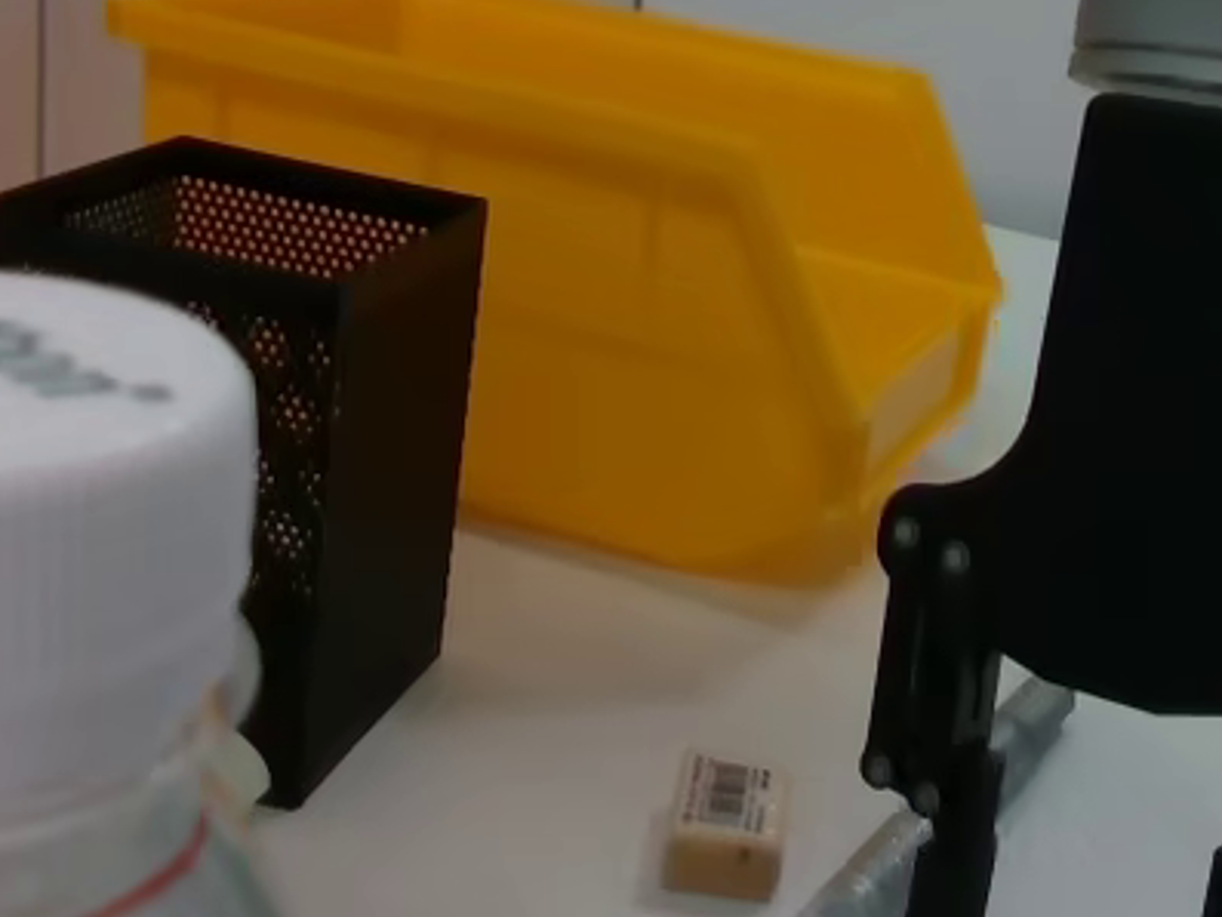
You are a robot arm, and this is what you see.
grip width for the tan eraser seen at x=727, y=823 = 2 cm
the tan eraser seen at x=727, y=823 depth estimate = 37 cm
